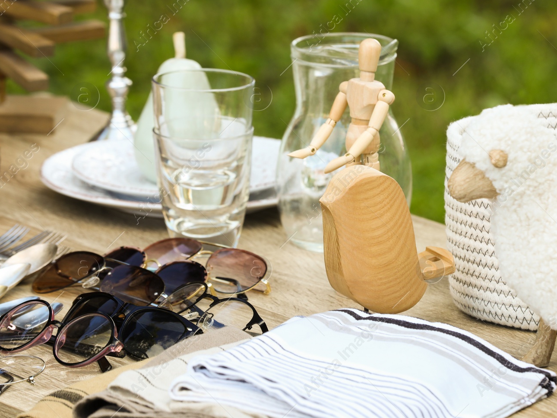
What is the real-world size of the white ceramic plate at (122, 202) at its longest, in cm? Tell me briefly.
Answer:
Roughly 25.3 centimeters at its longest.
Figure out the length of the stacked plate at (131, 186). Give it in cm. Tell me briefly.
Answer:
It comes to about 25.4 centimeters.
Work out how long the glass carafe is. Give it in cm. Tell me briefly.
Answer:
Roughly 21.3 centimeters at its longest.
